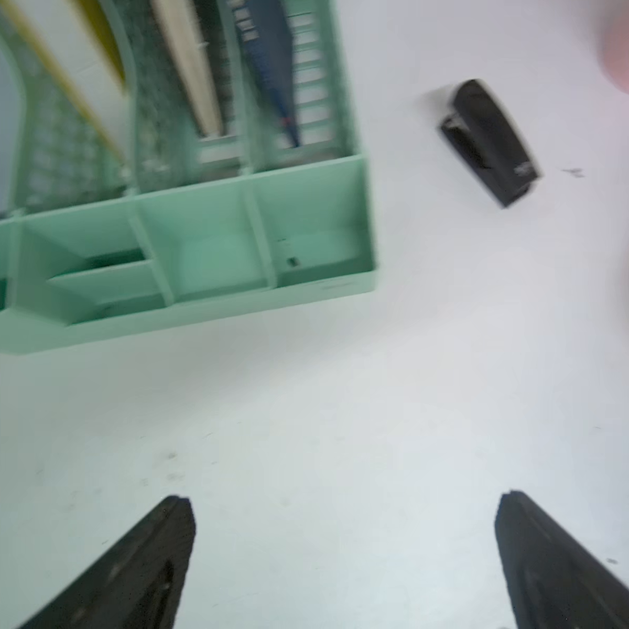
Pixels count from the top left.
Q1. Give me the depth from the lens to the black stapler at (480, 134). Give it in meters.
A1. Close to 0.298 meters.

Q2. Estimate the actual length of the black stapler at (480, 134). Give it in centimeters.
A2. Around 10.1 centimeters long.

